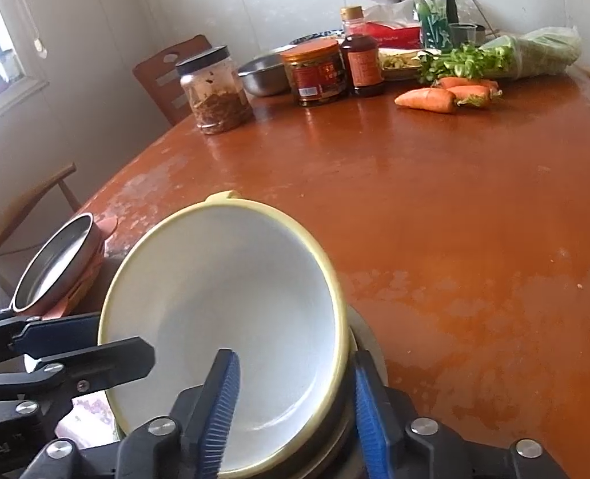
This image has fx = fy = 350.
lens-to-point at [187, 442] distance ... 7.0 cm
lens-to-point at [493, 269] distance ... 22.4 cm
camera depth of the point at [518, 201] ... 26.8 cm
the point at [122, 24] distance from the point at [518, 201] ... 158.0 cm
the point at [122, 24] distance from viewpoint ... 117.5 cm
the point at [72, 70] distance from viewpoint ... 101.2 cm
